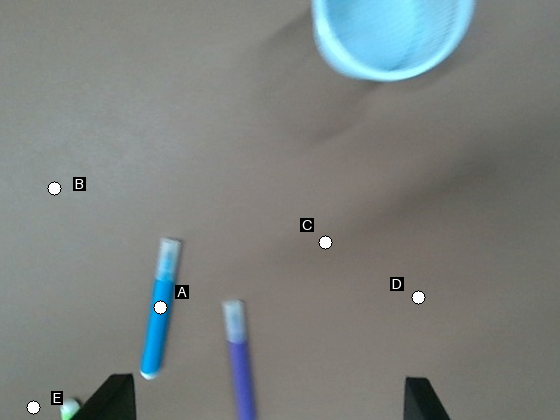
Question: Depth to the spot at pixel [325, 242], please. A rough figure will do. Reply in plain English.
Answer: That's 398 mm.

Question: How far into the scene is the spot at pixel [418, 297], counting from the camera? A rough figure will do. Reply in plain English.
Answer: 405 mm.

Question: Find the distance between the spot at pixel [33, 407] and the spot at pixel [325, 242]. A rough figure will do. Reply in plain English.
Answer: About 324 mm apart.

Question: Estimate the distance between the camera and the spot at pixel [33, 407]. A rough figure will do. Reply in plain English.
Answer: Looks like 447 mm.

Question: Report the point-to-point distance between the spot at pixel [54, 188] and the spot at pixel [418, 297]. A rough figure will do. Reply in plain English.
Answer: About 331 mm apart.

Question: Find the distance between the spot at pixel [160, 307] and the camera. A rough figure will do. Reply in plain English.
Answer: Depth: 408 mm.

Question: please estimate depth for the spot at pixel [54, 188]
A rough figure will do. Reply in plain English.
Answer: Estimated at 398 mm.

